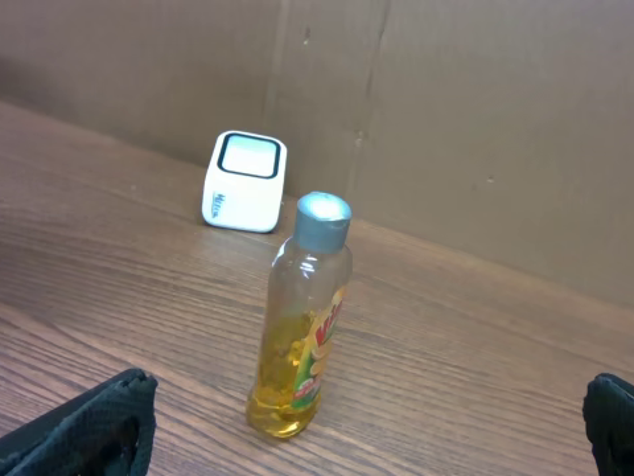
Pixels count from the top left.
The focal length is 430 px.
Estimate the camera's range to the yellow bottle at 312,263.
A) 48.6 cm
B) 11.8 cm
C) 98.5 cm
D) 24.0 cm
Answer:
D)
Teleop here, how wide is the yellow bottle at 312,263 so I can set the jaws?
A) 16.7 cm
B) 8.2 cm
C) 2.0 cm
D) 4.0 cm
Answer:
D)
